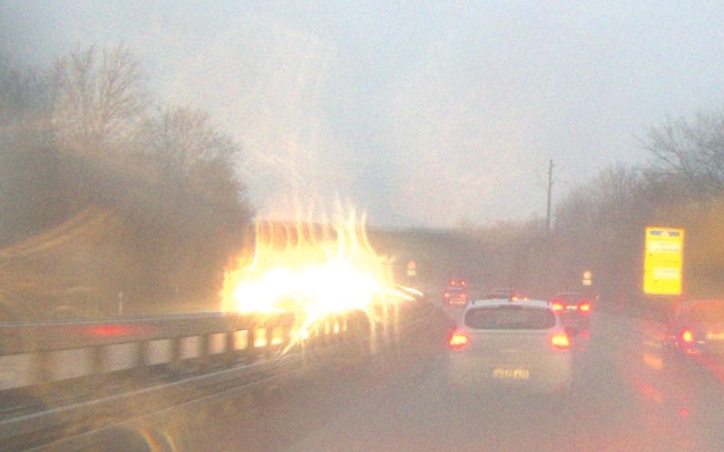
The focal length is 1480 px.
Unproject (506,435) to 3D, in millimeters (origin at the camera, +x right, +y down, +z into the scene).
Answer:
(1801, 2508, 18439)

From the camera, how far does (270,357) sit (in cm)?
1985

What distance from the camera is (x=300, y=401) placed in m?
20.0

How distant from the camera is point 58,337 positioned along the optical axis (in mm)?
10412

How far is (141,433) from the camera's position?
44.4 ft

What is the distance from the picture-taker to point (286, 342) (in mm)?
21679

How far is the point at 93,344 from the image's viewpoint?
36.5ft

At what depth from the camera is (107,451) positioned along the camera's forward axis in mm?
12180

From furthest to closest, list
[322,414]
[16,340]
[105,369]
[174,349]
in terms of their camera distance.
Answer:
[322,414], [174,349], [105,369], [16,340]

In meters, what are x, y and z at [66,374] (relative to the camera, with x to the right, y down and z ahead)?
(-2.10, 1.02, 10.97)

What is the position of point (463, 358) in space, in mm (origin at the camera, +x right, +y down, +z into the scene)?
(1267, 1580, 18570)

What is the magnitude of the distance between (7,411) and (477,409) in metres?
9.04

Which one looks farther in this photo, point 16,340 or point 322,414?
point 322,414

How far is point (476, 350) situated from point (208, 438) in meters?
4.88

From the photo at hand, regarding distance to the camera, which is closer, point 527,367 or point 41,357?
point 41,357

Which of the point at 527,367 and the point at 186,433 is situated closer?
the point at 186,433

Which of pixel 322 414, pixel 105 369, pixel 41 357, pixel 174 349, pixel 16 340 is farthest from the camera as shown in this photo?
pixel 322 414

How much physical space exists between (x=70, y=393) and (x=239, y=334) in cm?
547

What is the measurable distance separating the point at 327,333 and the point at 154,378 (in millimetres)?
11921

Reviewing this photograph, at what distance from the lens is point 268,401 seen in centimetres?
1994

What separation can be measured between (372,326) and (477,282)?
49.4ft

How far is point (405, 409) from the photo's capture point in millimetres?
18330

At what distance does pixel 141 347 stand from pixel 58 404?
2.68 metres
